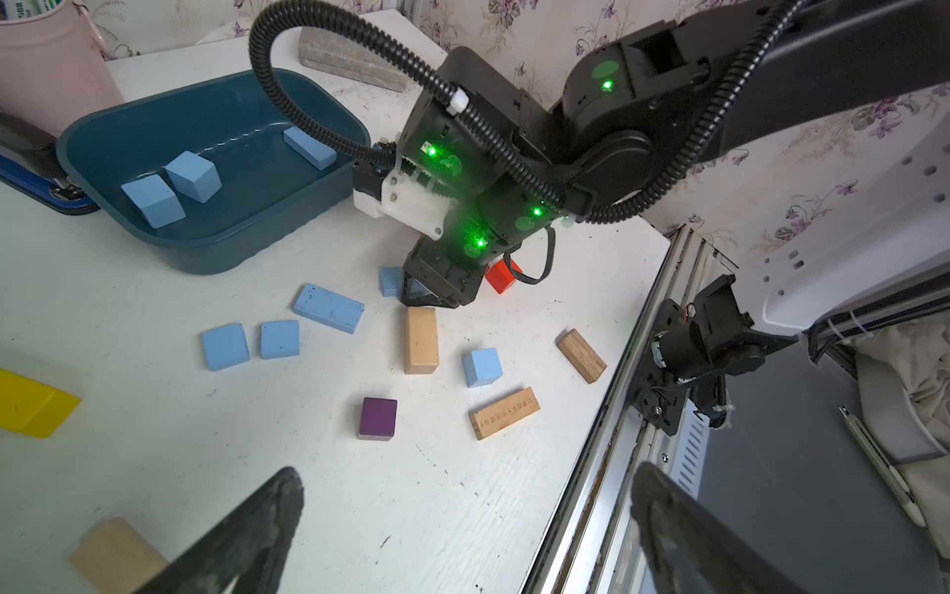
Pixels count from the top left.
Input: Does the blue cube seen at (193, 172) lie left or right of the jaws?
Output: left
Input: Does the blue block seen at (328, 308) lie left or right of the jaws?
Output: left
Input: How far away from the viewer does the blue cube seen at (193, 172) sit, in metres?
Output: 0.333
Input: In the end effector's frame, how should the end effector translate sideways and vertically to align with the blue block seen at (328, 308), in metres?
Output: 0.141 left, then 0.076 down
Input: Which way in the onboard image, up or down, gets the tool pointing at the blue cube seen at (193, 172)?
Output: up
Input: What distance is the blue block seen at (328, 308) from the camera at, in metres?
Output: 0.333
